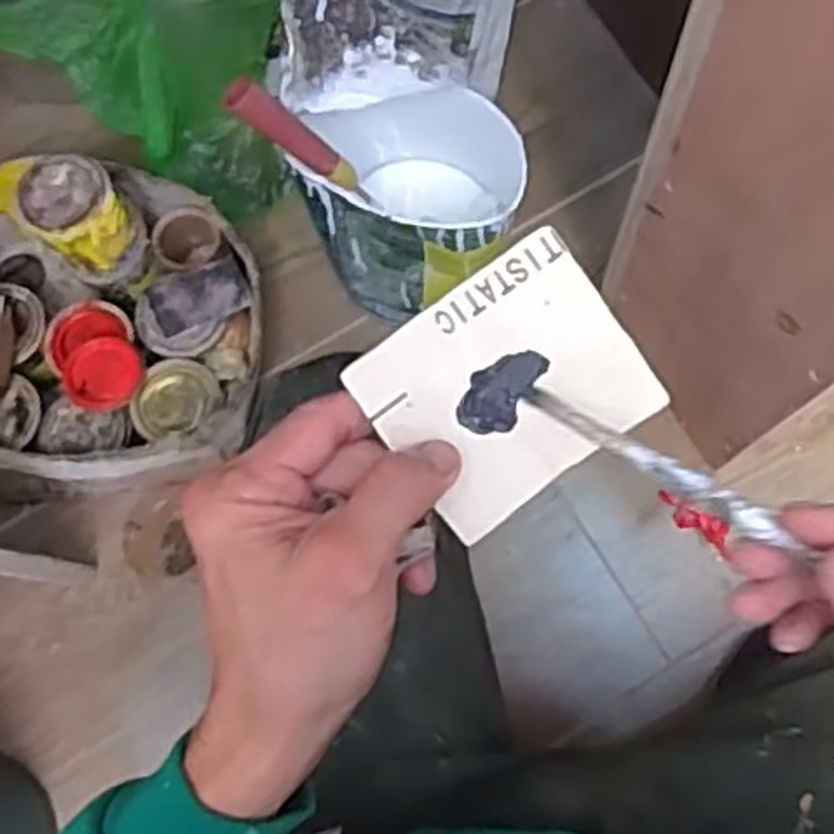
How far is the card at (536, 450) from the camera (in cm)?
34.6
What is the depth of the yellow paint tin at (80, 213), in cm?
77.3
